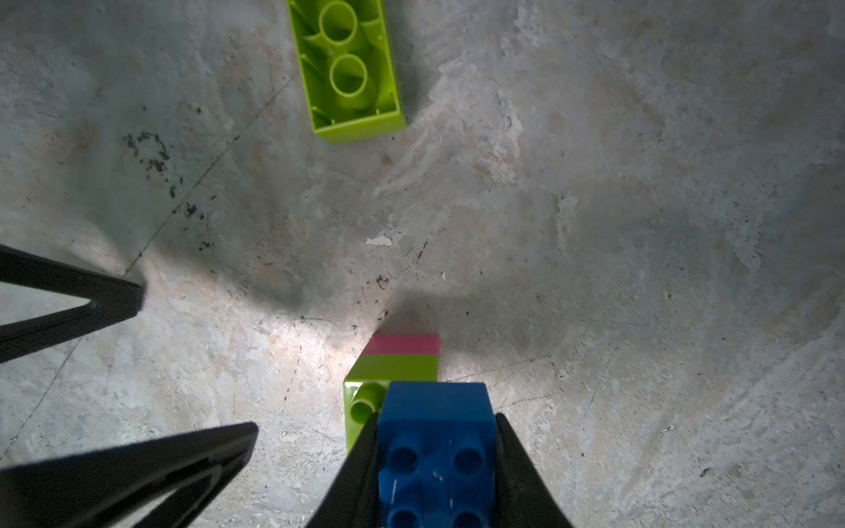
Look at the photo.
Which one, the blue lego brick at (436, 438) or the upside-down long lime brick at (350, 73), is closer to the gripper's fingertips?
blue lego brick

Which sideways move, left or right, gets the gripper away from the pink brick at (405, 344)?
right

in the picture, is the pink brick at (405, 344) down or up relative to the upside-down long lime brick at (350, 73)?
down

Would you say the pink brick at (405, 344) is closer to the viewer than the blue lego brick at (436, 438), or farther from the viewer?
farther

